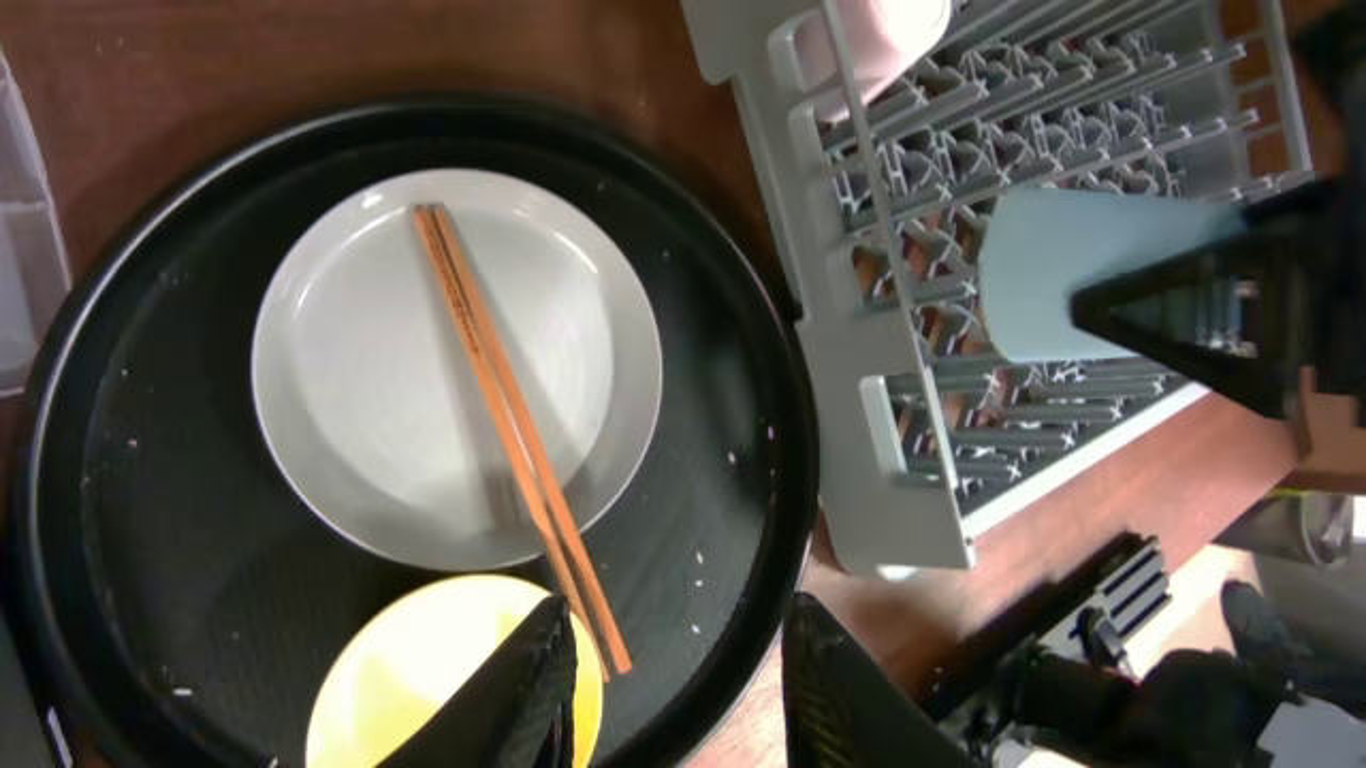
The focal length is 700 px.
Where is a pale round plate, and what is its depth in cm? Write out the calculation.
Pixel: (372, 412)
Endpoints: (252, 370), (660, 370)
Size in the image = 660 - 252 = 408 px
Real size: about 18.6 cm
Distance from the camera = focal length * real size / size in the image = 700 * 18.6 / 408 = 31.9 cm
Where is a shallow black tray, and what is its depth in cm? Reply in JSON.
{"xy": [186, 585], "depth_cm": 28.4}
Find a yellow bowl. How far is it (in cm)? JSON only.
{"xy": [423, 643], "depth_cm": 30.7}
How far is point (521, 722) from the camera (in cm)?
6.5
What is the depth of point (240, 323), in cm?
29.8
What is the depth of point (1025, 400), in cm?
51.9
